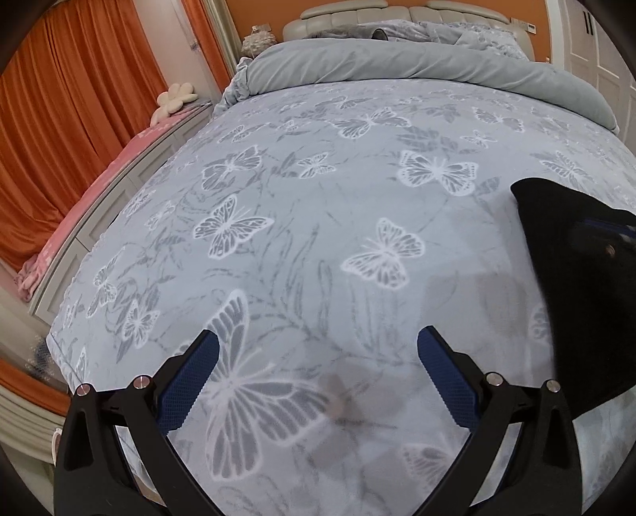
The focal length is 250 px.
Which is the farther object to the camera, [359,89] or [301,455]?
[359,89]

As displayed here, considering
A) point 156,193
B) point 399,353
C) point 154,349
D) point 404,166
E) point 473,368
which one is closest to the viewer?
point 473,368

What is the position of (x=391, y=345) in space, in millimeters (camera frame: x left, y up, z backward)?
(-54, -62, -163)

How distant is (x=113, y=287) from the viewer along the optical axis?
0.287m

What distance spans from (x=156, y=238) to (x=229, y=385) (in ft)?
0.912

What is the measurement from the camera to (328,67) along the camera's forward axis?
0.719 meters

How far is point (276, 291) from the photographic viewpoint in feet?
0.713

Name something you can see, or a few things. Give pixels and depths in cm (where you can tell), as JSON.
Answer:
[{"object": "pink-covered bench", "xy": [99, 189]}, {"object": "rolled grey duvet", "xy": [397, 60], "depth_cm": 62.0}, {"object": "white flower cushion", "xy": [175, 99], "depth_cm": 149.8}, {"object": "pants", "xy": [575, 277]}, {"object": "padded headboard", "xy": [357, 16]}]

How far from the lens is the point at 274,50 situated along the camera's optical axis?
0.811 meters

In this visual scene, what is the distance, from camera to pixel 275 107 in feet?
2.081

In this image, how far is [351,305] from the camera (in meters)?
0.191

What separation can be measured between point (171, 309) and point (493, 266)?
0.326 m

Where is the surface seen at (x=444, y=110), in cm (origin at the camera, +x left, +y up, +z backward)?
(-27.5, 31.7, -40.2)

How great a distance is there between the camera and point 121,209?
1.076 m

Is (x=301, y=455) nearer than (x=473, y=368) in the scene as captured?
No

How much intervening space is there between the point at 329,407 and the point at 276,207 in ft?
0.759

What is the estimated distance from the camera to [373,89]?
1.934 feet

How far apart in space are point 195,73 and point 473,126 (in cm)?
211.5
